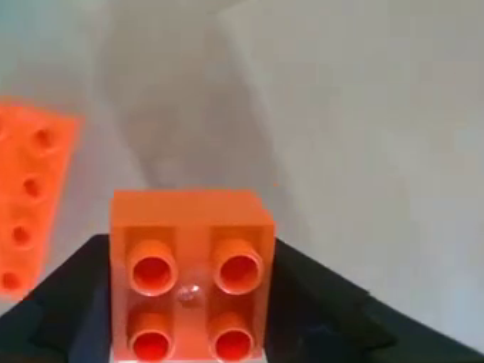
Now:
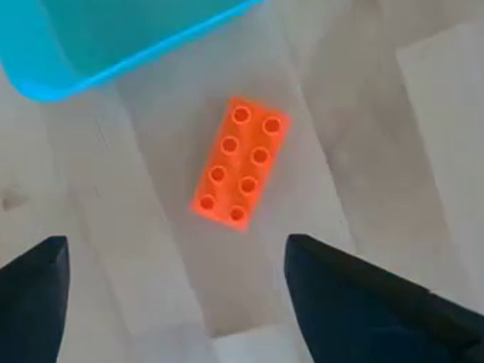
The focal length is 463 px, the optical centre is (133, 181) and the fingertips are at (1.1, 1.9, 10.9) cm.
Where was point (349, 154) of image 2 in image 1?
[177, 162]
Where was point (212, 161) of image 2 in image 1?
out of view
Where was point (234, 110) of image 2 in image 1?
out of view
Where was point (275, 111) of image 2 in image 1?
[50, 114]
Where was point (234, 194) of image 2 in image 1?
[1, 250]
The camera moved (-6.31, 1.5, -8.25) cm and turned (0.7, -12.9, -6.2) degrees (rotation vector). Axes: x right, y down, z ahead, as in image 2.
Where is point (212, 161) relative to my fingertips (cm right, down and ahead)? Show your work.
Match in image 1: out of view, so can't triangulate
Depth by eye ≈ 24.2 cm
Right of the camera = (x - centre x) × depth / focal length = (212 - 133) × 24.2 / 463 = 4.1 cm
Down from the camera = (y - centre y) × depth / focal length = (161 - 181) × 24.2 / 463 = -1.0 cm
Offset = (right, down, depth) - fingertips = (4.1, -1.0, 24.2) - (1.1, 1.9, 10.9) = (3.0, -2.9, 13.3) cm
If I closed now, would that point be between the fingertips? no
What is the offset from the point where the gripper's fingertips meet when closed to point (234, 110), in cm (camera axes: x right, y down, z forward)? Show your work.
Match in image 1: out of view, so can't triangulate
Depth by eye ≈ 23.1 cm
Right of the camera = (x - centre x) × depth / focal length = (234 - 133) × 23.1 / 463 = 5.0 cm
Down from the camera = (y - centre y) × depth / focal length = (110 - 181) × 23.1 / 463 = -3.5 cm
Offset = (right, down, depth) - fingertips = (5.0, -3.5, 23.1) - (1.1, 1.9, 10.9) = (3.9, -5.4, 12.2) cm
If I closed now, would that point be between the fingertips? no
